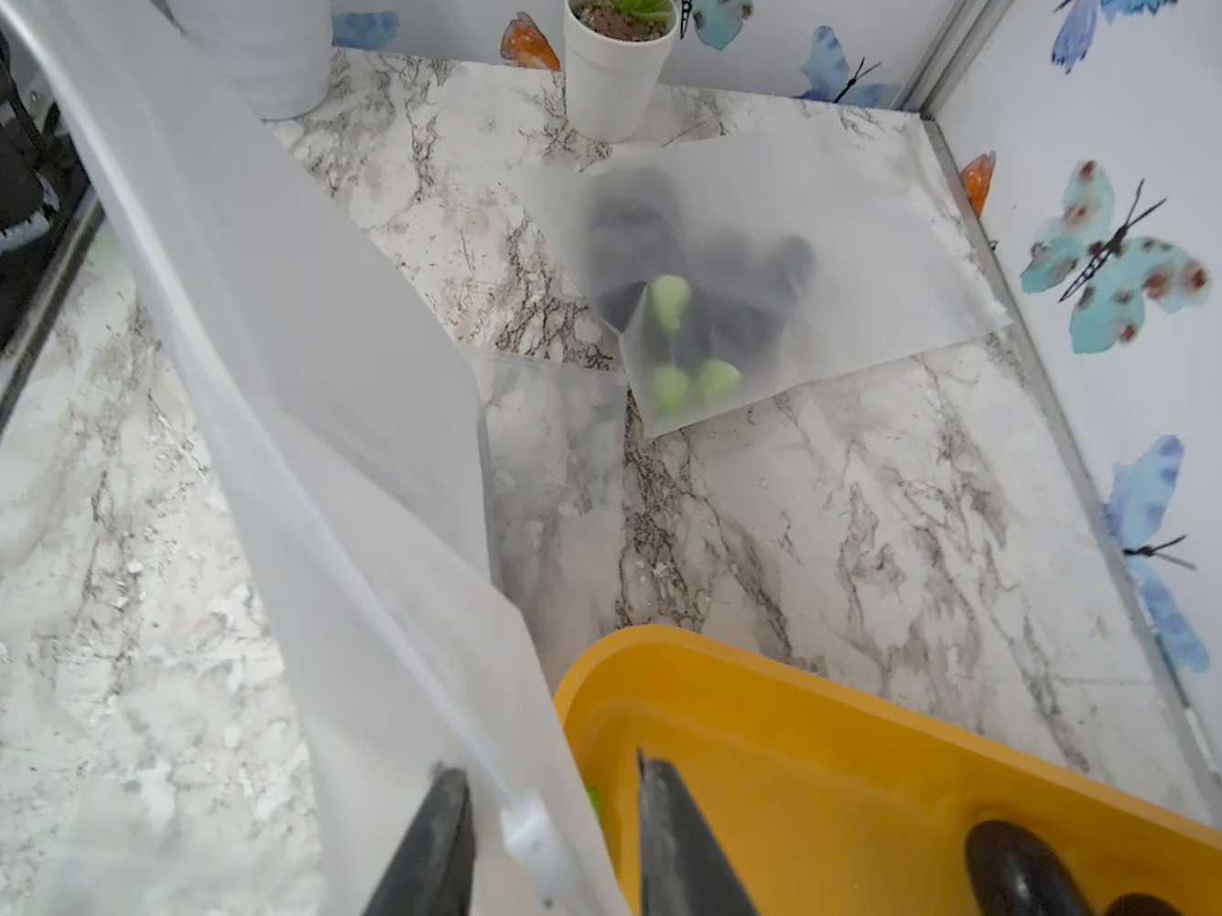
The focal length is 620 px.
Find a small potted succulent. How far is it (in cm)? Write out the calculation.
Location: (622, 26)
Endpoints: (565, 44), (672, 44)
Size in pixels = 672 − 565 = 107 px
Actual size ≈ 8.2 cm
Depth = focal length × actual size ÷ size in pixels = 620 × 8.2 ÷ 107 = 47.5 cm
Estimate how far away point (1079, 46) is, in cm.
48.8
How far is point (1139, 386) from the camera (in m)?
0.430
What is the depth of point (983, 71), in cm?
58.1
